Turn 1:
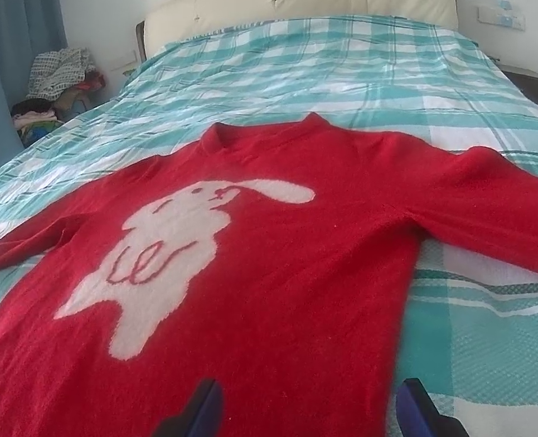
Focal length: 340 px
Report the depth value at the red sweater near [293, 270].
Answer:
Approx. 20.4 centimetres.
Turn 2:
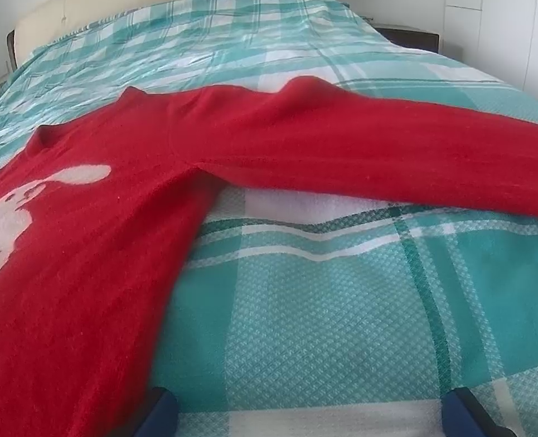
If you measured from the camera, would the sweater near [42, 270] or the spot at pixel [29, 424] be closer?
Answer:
The spot at pixel [29, 424].
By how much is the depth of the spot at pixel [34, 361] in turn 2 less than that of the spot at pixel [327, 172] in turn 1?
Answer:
19.9 centimetres.
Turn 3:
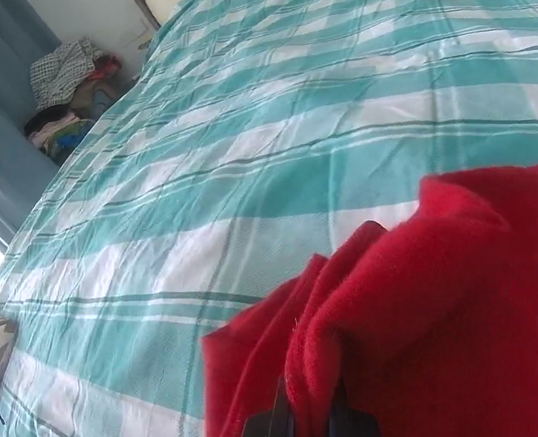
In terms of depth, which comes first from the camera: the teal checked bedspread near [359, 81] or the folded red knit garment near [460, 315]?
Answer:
The folded red knit garment.
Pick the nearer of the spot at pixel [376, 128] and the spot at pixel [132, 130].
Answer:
The spot at pixel [376, 128].
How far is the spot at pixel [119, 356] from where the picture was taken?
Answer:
Approx. 28.4 centimetres.
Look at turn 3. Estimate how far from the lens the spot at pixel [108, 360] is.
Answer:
Approx. 29.1 centimetres.
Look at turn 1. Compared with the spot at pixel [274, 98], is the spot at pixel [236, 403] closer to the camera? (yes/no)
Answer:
Yes.
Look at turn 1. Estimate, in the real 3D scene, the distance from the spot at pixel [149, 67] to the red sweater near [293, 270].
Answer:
Approx. 182.1 centimetres.
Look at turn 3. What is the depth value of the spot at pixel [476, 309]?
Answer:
Approx. 11.4 centimetres.
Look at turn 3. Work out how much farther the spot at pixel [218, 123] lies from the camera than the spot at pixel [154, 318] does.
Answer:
Approx. 24.1 centimetres.
